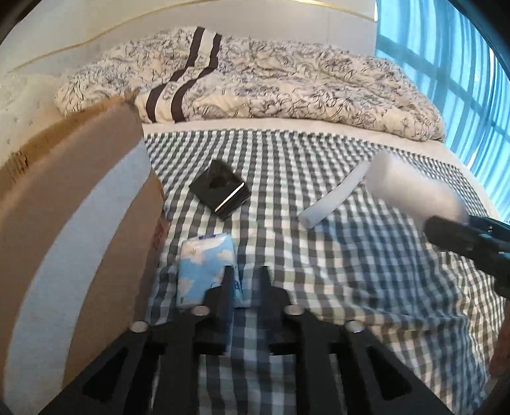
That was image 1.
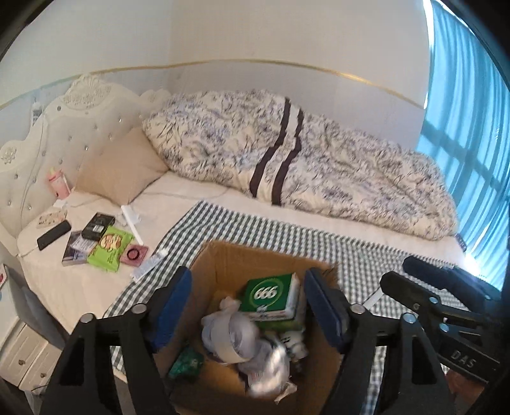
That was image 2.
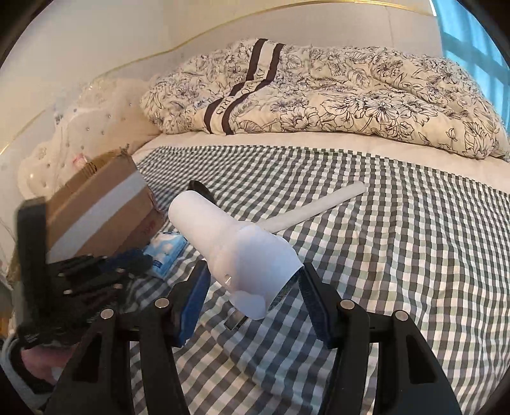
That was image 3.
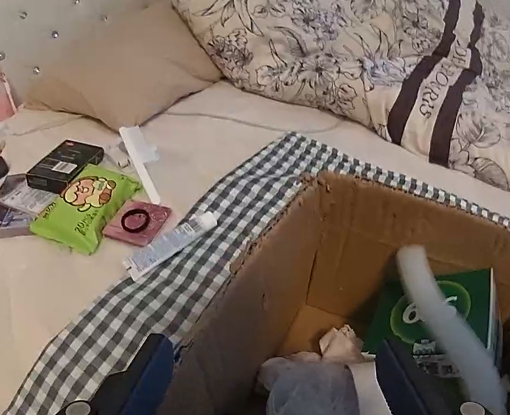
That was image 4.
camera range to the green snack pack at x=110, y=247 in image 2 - 16.9 inches
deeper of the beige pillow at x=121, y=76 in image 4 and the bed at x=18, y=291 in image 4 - The beige pillow
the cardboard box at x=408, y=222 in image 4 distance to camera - 8.9 inches
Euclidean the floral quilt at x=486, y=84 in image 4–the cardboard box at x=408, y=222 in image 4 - 27.5 inches
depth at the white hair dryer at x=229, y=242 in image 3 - 3.9 inches
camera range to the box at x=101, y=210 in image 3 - 7.7 inches
